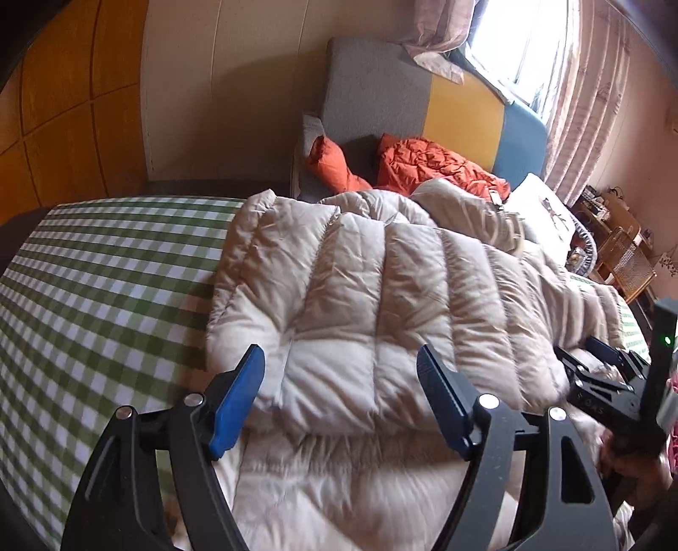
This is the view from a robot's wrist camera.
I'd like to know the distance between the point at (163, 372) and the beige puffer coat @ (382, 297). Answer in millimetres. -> A straight line from the point at (163, 372) to the beige puffer coat @ (382, 297) would be 146 millimetres long.
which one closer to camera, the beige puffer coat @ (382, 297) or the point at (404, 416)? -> Weighing the beige puffer coat @ (382, 297) against the point at (404, 416) for camera distance, the nearer is the point at (404, 416).
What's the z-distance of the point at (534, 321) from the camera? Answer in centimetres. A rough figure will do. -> Measured from the camera, the point at (534, 321) is 15 centimetres away.
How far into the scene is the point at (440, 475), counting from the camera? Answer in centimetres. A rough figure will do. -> The z-distance from the camera to the point at (440, 475) is 10 centimetres.
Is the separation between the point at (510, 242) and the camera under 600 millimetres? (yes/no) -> yes
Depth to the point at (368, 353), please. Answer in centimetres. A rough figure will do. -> The distance between the lens and the point at (368, 353) is 13 centimetres.
